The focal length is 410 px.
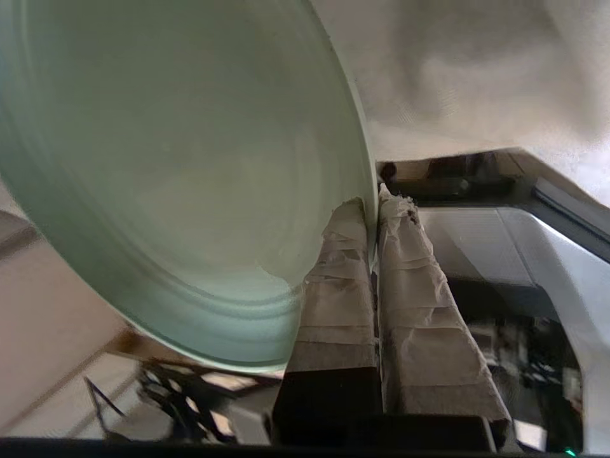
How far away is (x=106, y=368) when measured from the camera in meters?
1.590

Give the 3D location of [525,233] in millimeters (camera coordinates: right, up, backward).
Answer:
(217, -5, -381)

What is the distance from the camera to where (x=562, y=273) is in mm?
382

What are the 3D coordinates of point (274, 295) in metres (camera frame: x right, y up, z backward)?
(-0.014, -0.032, -0.198)

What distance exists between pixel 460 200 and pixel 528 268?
0.321 ft

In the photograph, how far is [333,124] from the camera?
138 millimetres

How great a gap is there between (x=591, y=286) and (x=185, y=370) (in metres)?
0.490

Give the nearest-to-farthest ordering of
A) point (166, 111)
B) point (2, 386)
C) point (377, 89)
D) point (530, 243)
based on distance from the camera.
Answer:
1. point (377, 89)
2. point (166, 111)
3. point (530, 243)
4. point (2, 386)

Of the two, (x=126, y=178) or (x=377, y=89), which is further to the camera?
(x=126, y=178)

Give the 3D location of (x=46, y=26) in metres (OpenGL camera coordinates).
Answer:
(-0.106, 0.084, -0.177)

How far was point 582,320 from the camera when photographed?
1.303 ft

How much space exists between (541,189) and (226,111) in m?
0.348

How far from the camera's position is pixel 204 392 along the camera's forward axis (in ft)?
1.784

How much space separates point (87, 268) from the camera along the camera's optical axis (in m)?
0.216

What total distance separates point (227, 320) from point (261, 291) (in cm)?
2.4

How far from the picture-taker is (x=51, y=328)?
4.694ft

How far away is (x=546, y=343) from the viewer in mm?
539

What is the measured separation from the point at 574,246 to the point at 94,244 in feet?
1.287

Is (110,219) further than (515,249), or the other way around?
(515,249)

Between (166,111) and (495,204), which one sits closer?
(166,111)

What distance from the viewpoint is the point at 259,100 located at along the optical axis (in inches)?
6.14

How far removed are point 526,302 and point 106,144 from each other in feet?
1.378

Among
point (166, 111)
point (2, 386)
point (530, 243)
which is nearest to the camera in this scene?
point (166, 111)
